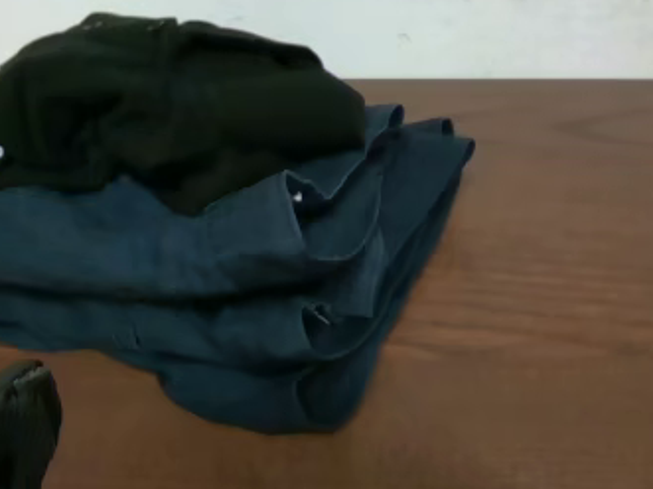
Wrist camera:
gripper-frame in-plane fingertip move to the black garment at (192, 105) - Left 88 mm / down 40 mm.
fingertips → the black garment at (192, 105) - 250 mm.
